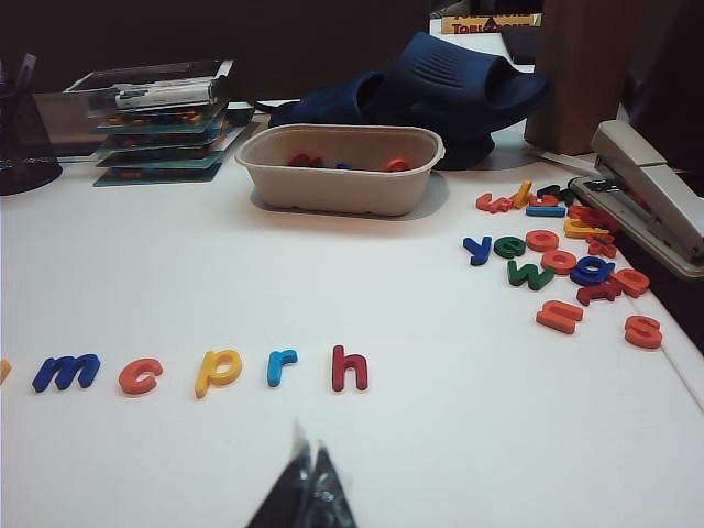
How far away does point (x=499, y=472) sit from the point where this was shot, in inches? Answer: Depth: 9.3in.
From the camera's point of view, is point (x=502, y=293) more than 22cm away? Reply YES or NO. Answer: YES
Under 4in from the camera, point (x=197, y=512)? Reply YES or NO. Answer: NO
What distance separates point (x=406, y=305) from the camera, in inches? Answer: It's roughly 13.5in from the lens.
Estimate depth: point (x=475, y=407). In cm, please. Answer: Around 26.8cm.
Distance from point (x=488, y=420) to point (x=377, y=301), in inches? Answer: That's roughly 4.6in.
